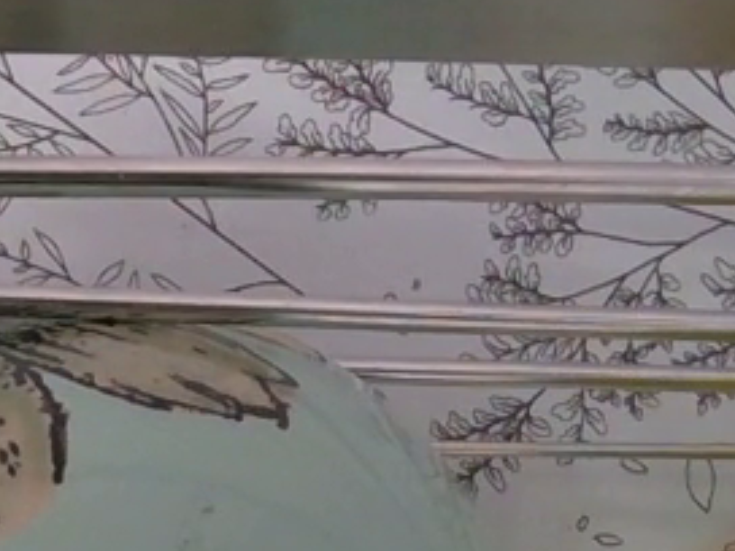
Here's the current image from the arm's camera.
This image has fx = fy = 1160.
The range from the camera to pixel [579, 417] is 7.9 inches.
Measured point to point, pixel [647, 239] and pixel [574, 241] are 0.5 inches apart.
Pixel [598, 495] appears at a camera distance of 7.8 inches.
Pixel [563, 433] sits 7.8 inches from the camera.
